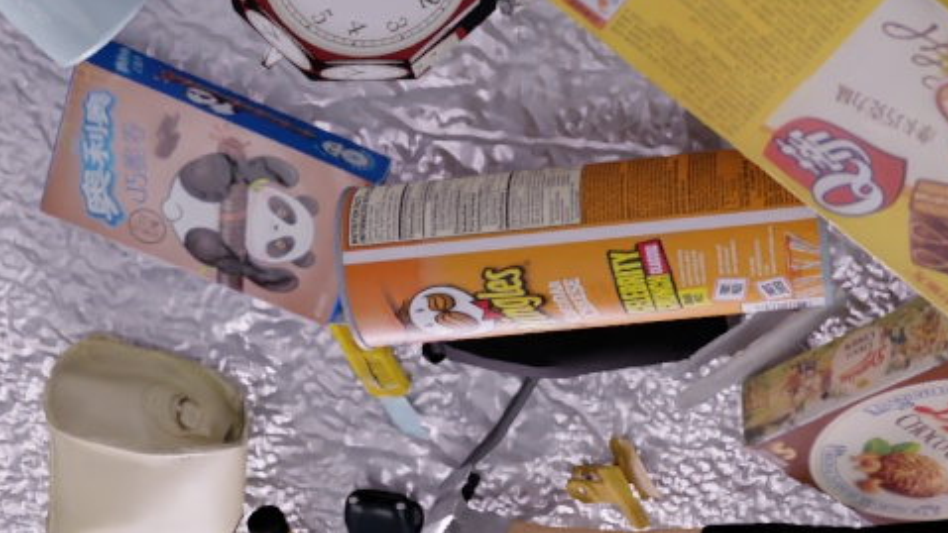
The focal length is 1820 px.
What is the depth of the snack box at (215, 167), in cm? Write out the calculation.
Edge pixels: (56, 134), (337, 248)
Physical size across the view ≈ 14.6 cm
Size in the image = √((337 - 56)² + (248 - 134)²) = 303 px
Depth = focal length · physical size / size in the image = 1820 · 14.6 / 303 = 87.7 cm
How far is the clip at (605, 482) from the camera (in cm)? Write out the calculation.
Edge pixels: (566, 484), (649, 524)
Physical size across the view ≈ 5.1 cm
Size in the image = √((649 - 566)² + (524 - 484)²) = 92 px
Depth = focal length · physical size / size in the image = 1820 · 5.1 / 92 = 100.9 cm
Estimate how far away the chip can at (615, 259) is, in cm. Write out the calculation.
Edge pixels: (341, 269), (819, 222)
Physical size across the view ≈ 21.6 cm
Size in the image = √((819 - 341)² + (269 - 222)²) = 480 px
Depth = focal length · physical size / size in the image = 1820 · 21.6 / 480 = 81.9 cm
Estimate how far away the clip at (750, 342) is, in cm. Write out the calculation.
Edge pixels: (679, 392), (845, 294)
Physical size across the view ≈ 9.5 cm
Size in the image = √((845 - 679)² + (392 - 294)²) = 193 px
Depth = focal length · physical size / size in the image = 1820 · 9.5 / 193 = 89.6 cm
